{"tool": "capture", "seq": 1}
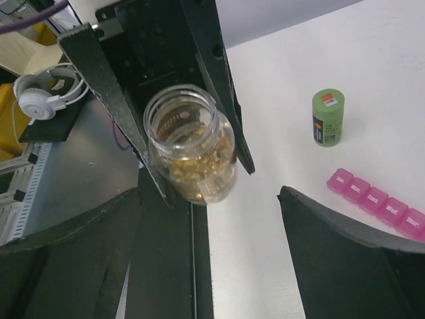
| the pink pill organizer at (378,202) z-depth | 39.3 centimetres |
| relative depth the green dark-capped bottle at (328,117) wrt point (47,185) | -29.4 centimetres |
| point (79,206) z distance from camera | 62.9 centimetres |
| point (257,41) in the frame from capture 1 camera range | 71.9 centimetres |
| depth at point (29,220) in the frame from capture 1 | 66.5 centimetres |
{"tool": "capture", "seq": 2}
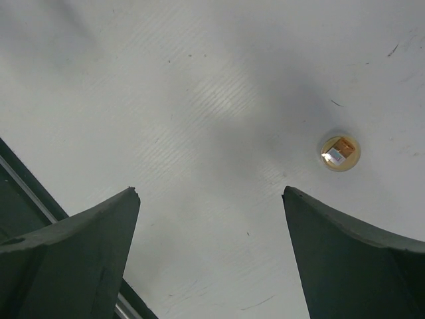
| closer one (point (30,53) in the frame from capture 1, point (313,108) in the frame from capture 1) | Point (313,108) in the frame from capture 1 |
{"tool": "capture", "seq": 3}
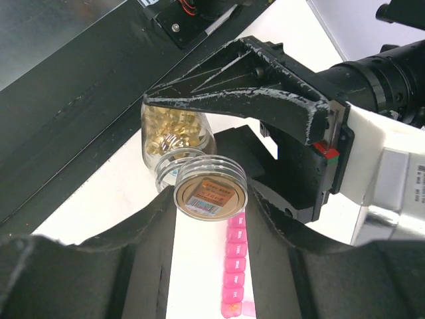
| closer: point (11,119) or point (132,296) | Point (132,296) |
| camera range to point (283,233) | 8.2 centimetres |
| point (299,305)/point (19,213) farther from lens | Point (19,213) |
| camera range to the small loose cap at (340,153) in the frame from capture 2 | 26.1 centimetres |
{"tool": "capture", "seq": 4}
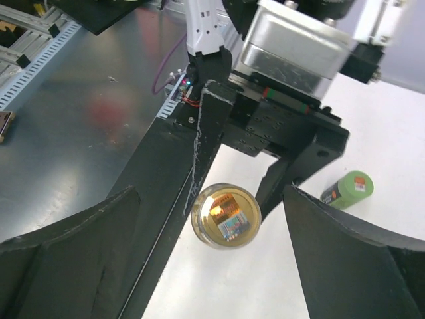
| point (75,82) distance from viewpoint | 63.2 centimetres |
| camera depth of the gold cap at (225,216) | 16.0 centimetres |
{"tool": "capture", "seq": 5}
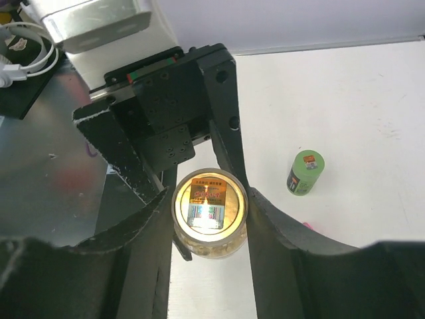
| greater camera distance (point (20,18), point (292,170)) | Point (20,18) |
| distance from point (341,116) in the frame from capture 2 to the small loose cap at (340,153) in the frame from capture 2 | 3.9 centimetres |
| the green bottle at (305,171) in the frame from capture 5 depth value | 43.0 centimetres |
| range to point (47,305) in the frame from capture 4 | 7.0 centimetres |
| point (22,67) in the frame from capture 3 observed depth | 36.3 centimetres |
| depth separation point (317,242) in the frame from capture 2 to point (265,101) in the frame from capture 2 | 17.3 centimetres |
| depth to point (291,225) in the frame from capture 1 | 13.0 centimetres |
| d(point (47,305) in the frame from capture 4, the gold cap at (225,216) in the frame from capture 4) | 10.4 centimetres |
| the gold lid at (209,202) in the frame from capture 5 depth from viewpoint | 13.4 centimetres |
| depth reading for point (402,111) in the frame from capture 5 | 57.0 centimetres |
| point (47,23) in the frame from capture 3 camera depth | 37.5 centimetres |
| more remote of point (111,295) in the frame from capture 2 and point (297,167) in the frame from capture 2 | Point (297,167) in the frame from capture 2 |
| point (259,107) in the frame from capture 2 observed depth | 27.8 centimetres |
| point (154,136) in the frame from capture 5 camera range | 18.8 centimetres |
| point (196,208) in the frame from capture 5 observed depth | 13.4 centimetres |
